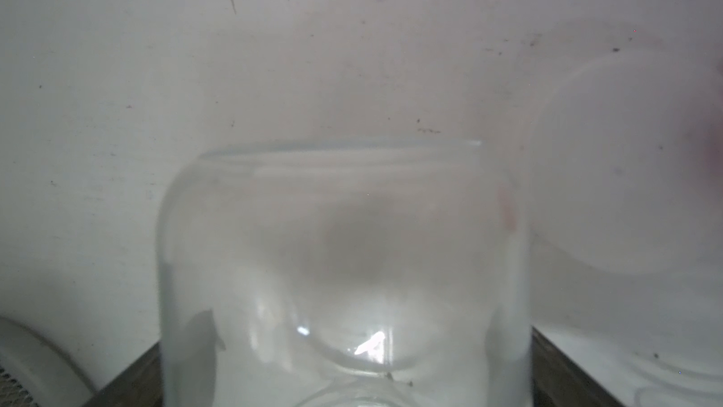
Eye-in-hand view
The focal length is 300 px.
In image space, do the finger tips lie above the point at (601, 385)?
Yes.

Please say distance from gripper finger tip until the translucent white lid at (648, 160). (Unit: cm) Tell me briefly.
11.5 centimetres.

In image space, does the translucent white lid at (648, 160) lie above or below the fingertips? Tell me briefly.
The translucent white lid at (648, 160) appears above the fingertips in the photo.

